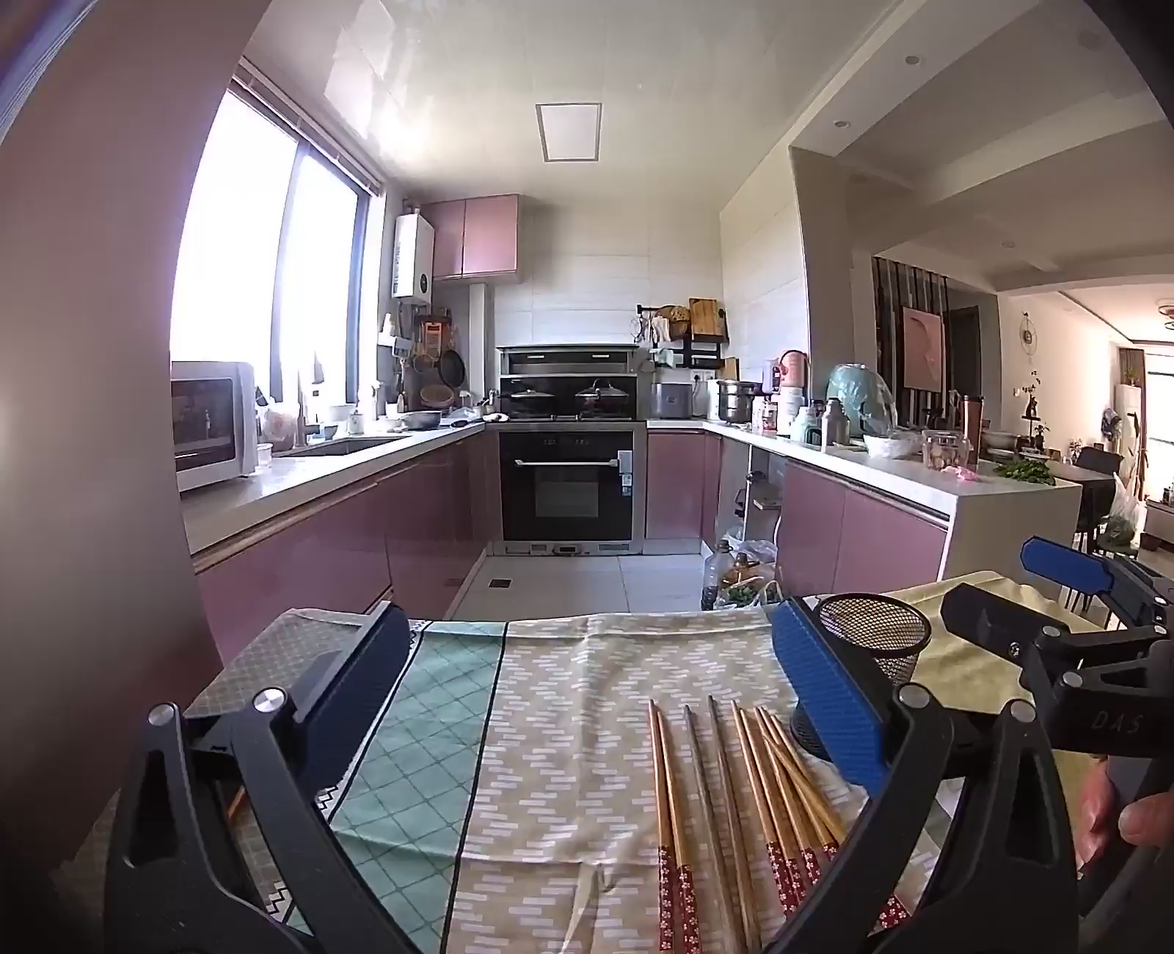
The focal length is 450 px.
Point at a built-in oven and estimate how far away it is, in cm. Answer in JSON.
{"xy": [569, 488], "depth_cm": 253.9}
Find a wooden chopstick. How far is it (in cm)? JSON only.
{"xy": [711, 823], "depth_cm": 19.6}
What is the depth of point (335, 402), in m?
2.10
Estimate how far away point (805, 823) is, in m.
0.18
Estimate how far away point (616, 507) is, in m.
2.57
